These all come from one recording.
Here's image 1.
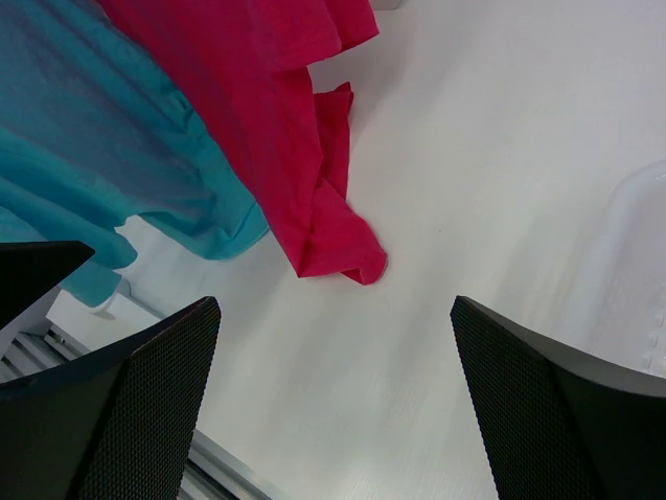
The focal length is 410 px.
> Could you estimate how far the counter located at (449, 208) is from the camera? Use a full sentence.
In this image, the depth of the counter located at (449, 208) is roughly 404 mm.
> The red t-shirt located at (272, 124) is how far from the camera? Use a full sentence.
From the look of it, the red t-shirt located at (272, 124) is 490 mm from the camera.
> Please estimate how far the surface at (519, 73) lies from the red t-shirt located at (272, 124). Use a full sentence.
The vector from the surface at (519, 73) to the red t-shirt located at (272, 124) has a length of 280 mm.
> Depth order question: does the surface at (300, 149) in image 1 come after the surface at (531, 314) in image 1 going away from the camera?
Yes.
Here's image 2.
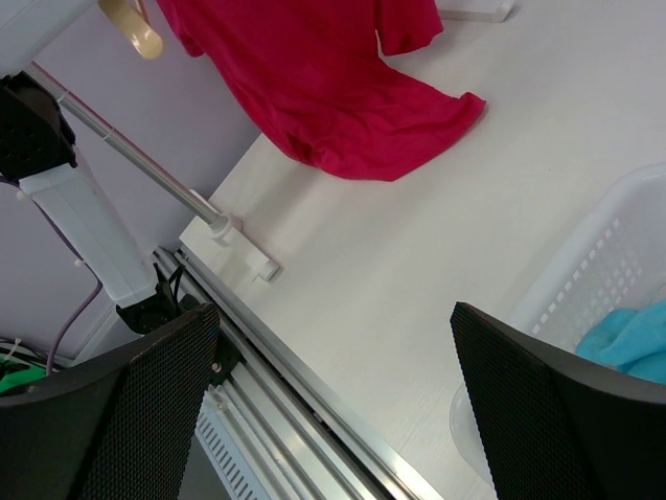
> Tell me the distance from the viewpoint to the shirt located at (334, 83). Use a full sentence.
In camera coordinates, the shirt located at (334, 83) has a depth of 661 mm.
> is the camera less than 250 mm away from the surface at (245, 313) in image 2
No.
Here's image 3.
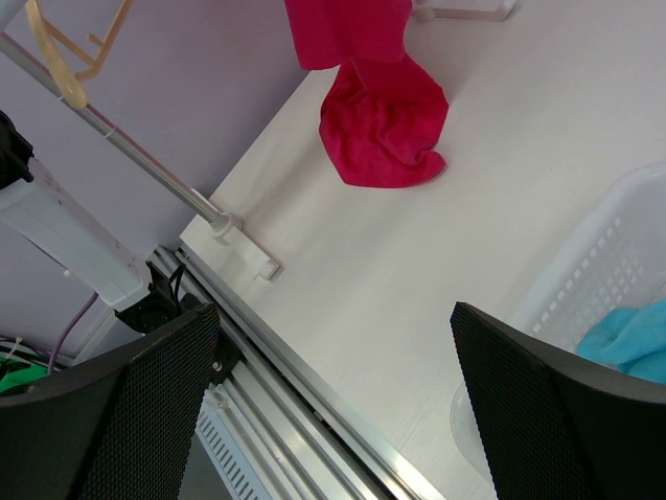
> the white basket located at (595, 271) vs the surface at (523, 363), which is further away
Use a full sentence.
Of the white basket located at (595, 271) and the surface at (523, 363), the camera is farther from the white basket located at (595, 271).
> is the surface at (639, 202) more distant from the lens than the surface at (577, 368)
Yes.
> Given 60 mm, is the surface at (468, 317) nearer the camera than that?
No.
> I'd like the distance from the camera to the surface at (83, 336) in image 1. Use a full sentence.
The surface at (83, 336) in image 1 is at a depth of 578 mm.
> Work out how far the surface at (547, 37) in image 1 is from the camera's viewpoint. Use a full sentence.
Looking through the camera, the surface at (547, 37) in image 1 is about 434 mm away.
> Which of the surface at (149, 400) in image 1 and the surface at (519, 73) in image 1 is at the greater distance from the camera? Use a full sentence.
Of the pair the surface at (149, 400) in image 1 and the surface at (519, 73) in image 1, the one farther out is the surface at (519, 73) in image 1.
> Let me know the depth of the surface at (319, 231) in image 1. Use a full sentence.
Along the camera's viewing axis, the surface at (319, 231) in image 1 is 444 mm out.
